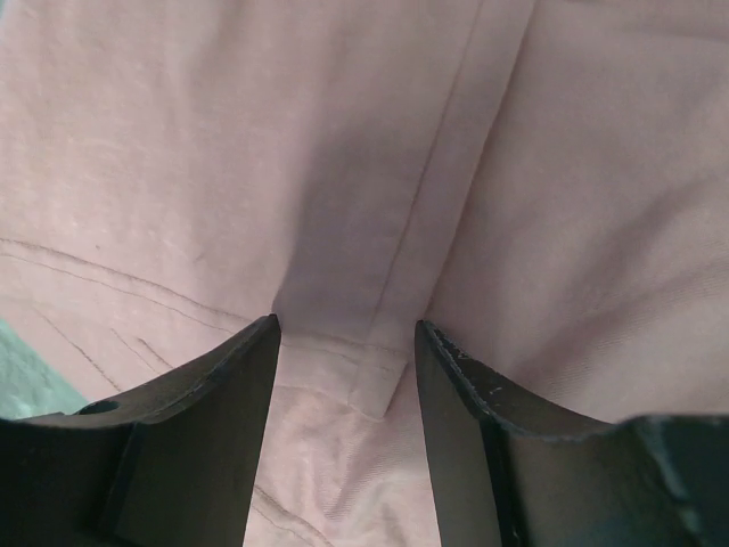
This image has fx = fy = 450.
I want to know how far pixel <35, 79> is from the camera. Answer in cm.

14.2cm.

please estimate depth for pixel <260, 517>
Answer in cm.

Depth: 21.1cm.

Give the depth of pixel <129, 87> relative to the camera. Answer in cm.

It's about 13.9cm away.

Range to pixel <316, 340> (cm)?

I'd estimate 16.6cm.

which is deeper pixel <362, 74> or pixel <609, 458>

Pixel <362, 74> is the farther one.

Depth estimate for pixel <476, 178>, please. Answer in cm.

The depth is 13.4cm.

